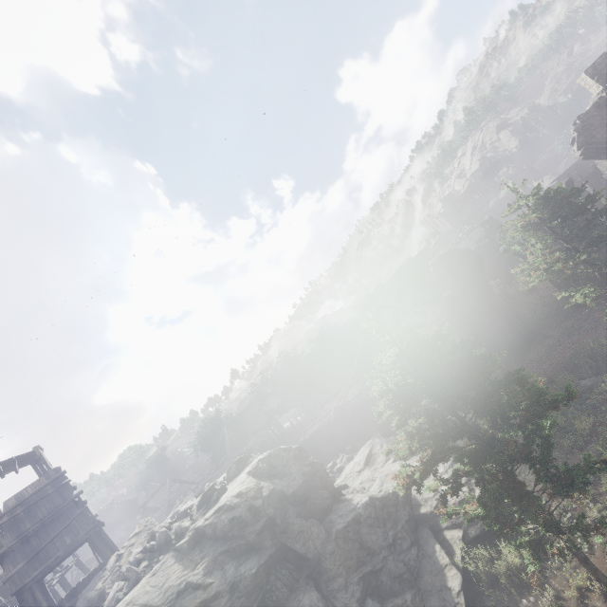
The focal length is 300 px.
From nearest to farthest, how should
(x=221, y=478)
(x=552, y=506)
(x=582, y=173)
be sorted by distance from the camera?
(x=552, y=506) < (x=221, y=478) < (x=582, y=173)

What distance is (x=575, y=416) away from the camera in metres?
12.2

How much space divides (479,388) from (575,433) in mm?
8169

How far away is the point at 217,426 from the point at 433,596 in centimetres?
4721

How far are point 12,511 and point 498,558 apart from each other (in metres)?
21.9

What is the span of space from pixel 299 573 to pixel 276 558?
0.93 meters

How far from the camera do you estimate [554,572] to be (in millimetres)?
8133

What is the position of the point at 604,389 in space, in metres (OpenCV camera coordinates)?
(12.34, 3.52, 12.44)

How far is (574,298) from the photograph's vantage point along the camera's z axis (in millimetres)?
13172

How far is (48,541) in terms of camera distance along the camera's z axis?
50.0 feet

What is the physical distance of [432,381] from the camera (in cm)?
742

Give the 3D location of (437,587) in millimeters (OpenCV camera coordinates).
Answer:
(4028, 8526, 9109)

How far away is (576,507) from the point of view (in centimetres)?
921

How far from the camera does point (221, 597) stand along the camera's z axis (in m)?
9.01

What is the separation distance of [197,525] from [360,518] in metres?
6.06

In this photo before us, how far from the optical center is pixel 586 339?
16.5 meters

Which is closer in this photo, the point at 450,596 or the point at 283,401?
the point at 450,596

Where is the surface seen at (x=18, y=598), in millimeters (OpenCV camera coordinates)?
(-13052, 13529, 13898)

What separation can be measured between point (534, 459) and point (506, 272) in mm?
38031

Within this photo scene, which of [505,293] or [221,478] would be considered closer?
[221,478]

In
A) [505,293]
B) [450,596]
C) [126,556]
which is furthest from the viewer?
[505,293]

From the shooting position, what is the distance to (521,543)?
7555mm

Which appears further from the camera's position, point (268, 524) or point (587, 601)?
point (268, 524)
